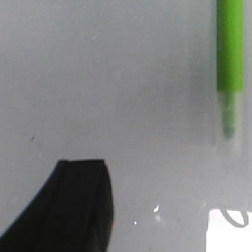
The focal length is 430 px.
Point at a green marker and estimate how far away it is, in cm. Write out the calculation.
Location: (230, 22)
Endpoints: (216, 31), (244, 31)
Apparent size = 244 - 216 = 28 px
True size: about 1.7 cm
Depth = focal length * true size / apparent size = 430 * 1.7 / 28 = 26.1 cm
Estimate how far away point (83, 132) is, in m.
0.254
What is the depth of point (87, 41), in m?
0.259
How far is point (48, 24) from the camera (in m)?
0.260
